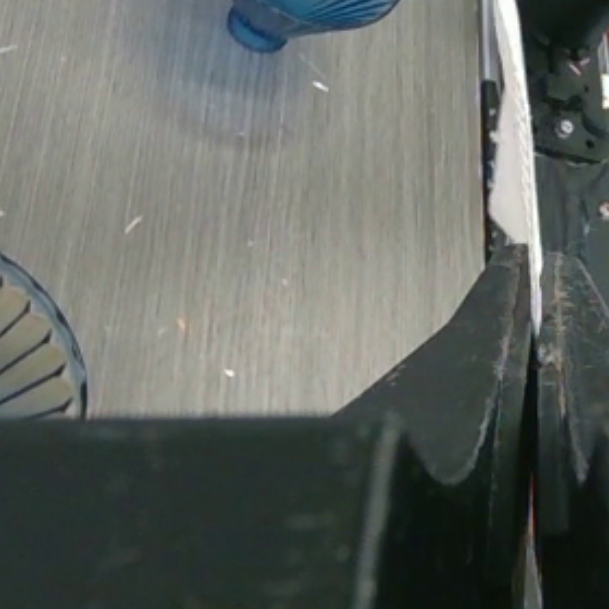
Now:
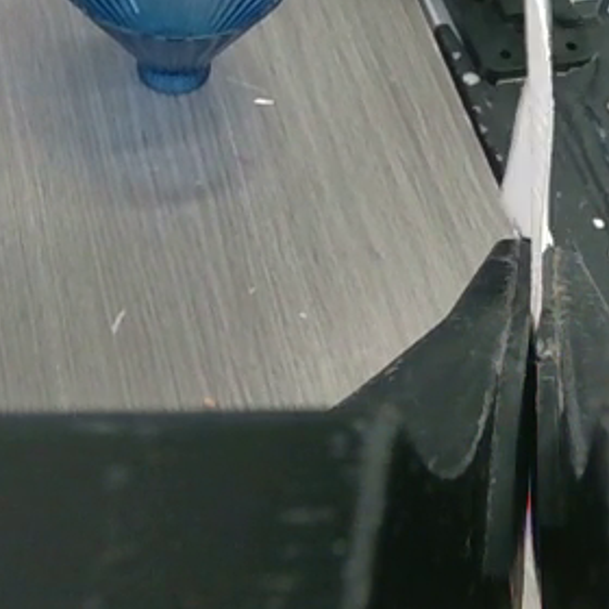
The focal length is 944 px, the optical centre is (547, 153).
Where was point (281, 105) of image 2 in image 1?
[333, 95]
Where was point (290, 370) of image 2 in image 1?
[256, 324]
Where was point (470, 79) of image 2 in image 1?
[496, 137]
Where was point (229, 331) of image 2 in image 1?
[219, 270]
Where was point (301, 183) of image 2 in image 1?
[324, 169]
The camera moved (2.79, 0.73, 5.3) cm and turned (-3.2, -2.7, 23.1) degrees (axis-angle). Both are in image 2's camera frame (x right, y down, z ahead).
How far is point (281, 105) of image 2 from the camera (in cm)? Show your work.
Match in image 1: (333, 95)
Lens distortion: small
Without the rotation = (333, 95) rotated by (3.2, 2.7, -23.1) degrees = (362, 123)
Shift in x = 362 − 281 = 81 px
Pixels from centre = 362 − 547 = -185 px
Depth = (focal length × move right − pixels from centre × move ahead) / shift = (944 × 2.79 − (-185) × 5.3) / 81 = (2633.76 − (-980.5)) / 81 = 3614.26 / 81 = 44.6 cm
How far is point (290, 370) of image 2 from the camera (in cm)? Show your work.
Match in image 1: (256, 324)
Lens distortion: small
Without the rotation = (256, 324) rotated by (3.2, 2.7, -23.1) degrees = (383, 359)
Shift in x = 383 − 290 = 93 px
Pixels from centre = 383 − 547 = -164 px
Depth = (focal length × move right − pixels from centre × move ahead) / shift = (944 × 2.79 − (-164) × 5.3) / 93 = (2633.76 − (-869.2)) / 93 = 3502.96 / 93 = 37.7 cm
